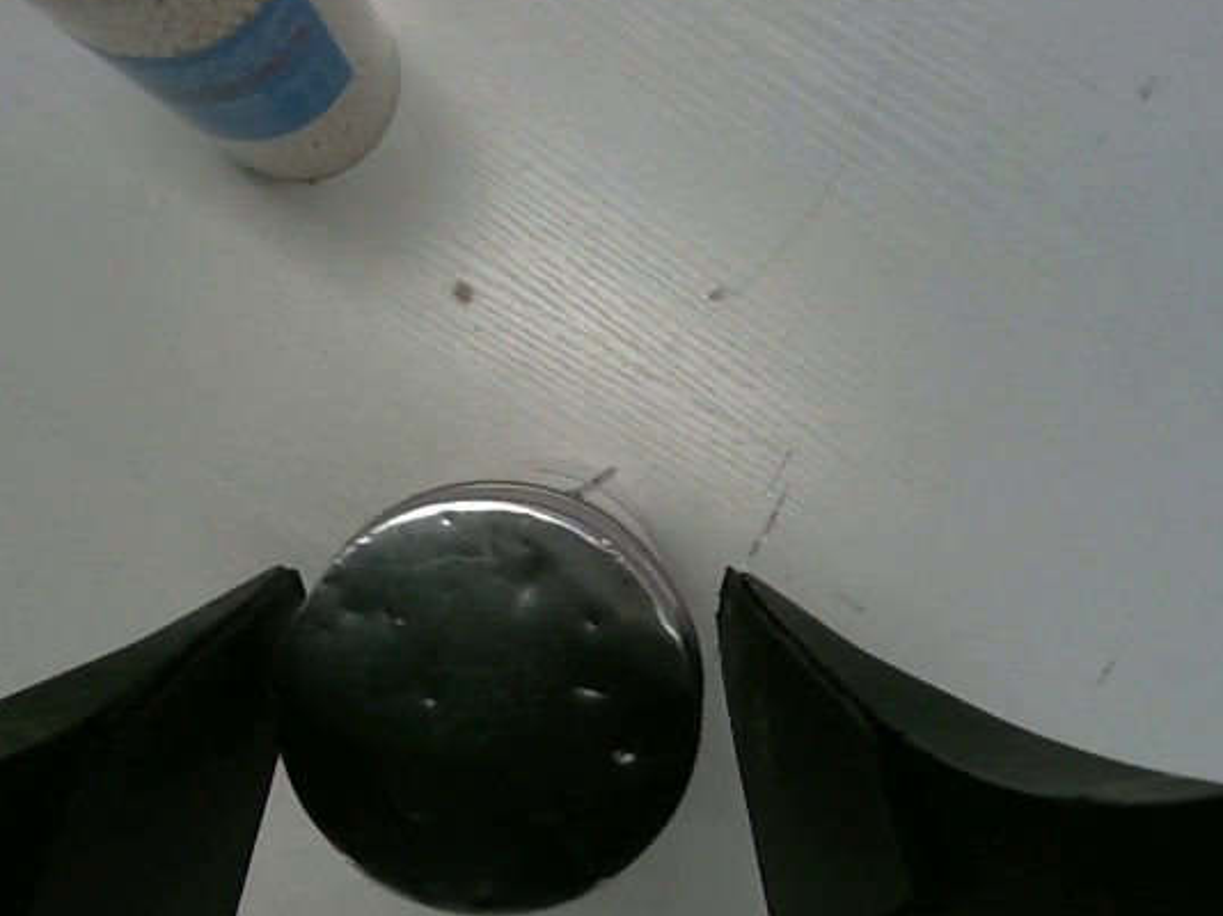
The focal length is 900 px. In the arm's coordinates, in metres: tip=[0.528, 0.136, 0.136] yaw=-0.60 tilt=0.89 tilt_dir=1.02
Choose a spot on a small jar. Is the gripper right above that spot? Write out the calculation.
Small jar: pixel (250, 26)
Where the gripper would land: (510, 591)
Error right in the picture: about -0.056 m
Error up in the picture: about 0.111 m
Picture right, in the arm's axes = (cos(yaw), sin(yaw)) = (cos(-0.60), sin(-0.60)) = (0.825, -0.565)
Picture up, in the arm's axes = (-sin(yaw), cos(yaw)) = (0.565, 0.825)
Move = error right * picture right + error up * picture up = -0.056 * (0.825, -0.565) + 0.111 * (0.565, 0.825) = (0.017, 0.123) m
New position = tip + move = (0.528, 0.136) + (0.017, 0.123) = (0.545, 0.259) m
Length of the move = sqrt(0.017^2 + 0.123^2) = 0.124 m
Lined up (within 0.02 m)? 0.124 >= 0.02, so no
